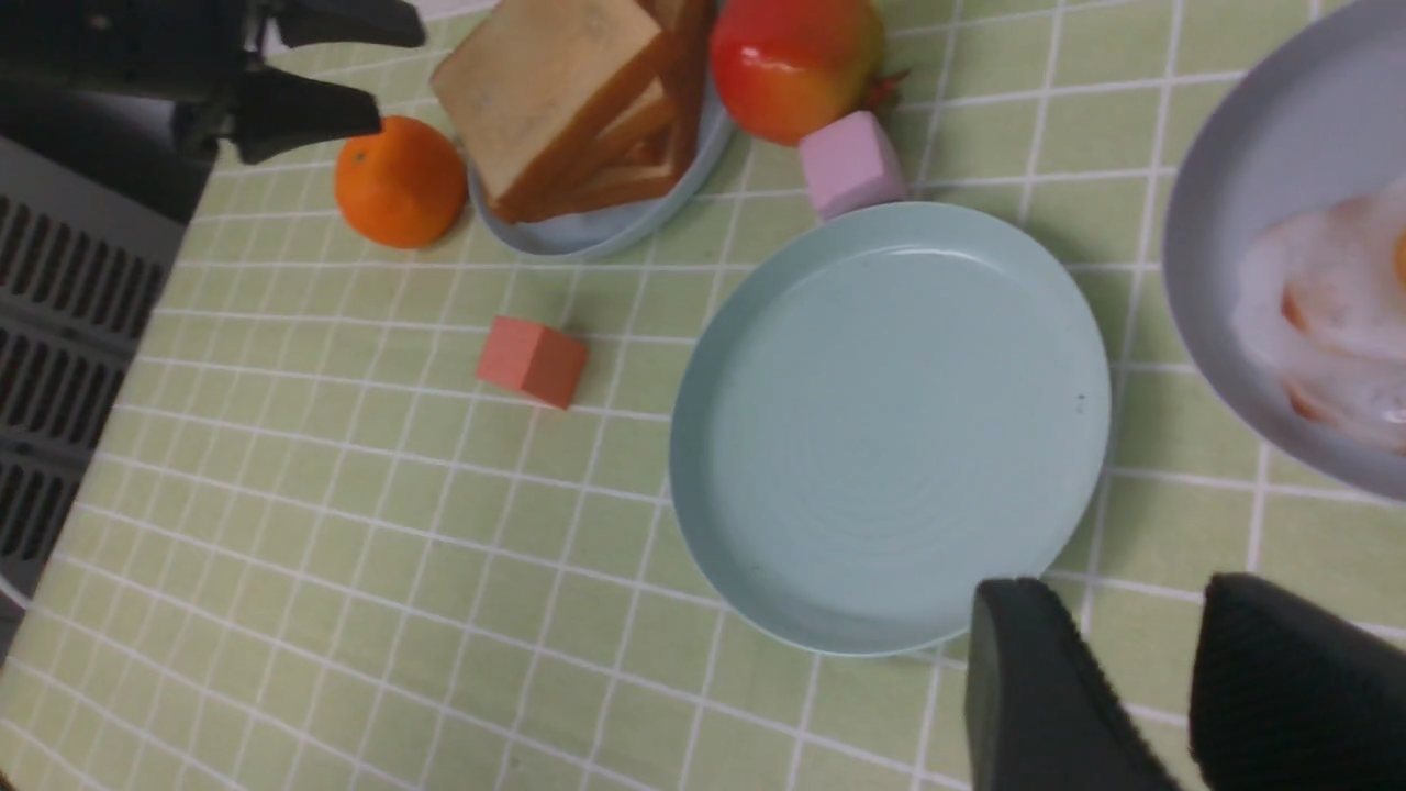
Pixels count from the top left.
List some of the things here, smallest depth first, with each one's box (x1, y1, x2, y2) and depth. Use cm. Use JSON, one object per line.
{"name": "fried egg", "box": [1232, 177, 1406, 454], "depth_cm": 31.5}
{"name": "gray plate", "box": [1164, 0, 1406, 501], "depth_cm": 35.3}
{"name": "light blue plate", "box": [670, 203, 1111, 656], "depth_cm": 40.6}
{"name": "pink cube", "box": [800, 111, 908, 221], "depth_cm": 42.0}
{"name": "orange cube", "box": [476, 315, 589, 410], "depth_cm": 49.3}
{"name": "bread slice", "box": [431, 0, 680, 214], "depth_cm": 49.9}
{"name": "bread slice", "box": [521, 0, 715, 222], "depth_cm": 51.7}
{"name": "light blue plate", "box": [469, 78, 735, 259], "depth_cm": 53.6}
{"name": "orange fruit", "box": [334, 116, 467, 249], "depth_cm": 57.5}
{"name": "gray plastic crate", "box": [0, 138, 183, 595], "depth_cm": 96.7}

